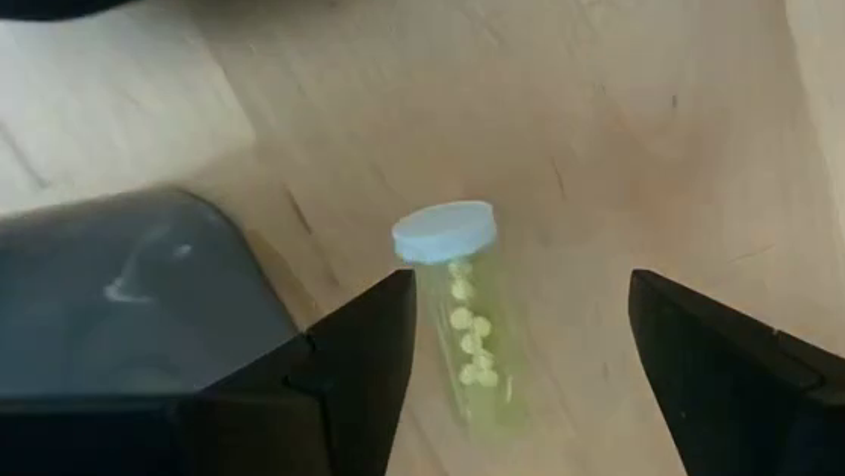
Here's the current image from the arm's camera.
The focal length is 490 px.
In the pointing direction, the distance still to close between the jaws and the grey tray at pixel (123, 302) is 3.1 cm.
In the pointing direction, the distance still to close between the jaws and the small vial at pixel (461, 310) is 3.3 cm.
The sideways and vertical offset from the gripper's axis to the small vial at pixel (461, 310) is 1.7 cm left and 2.6 cm down.
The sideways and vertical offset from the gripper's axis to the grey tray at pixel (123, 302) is 11.8 cm left and 2.2 cm down.
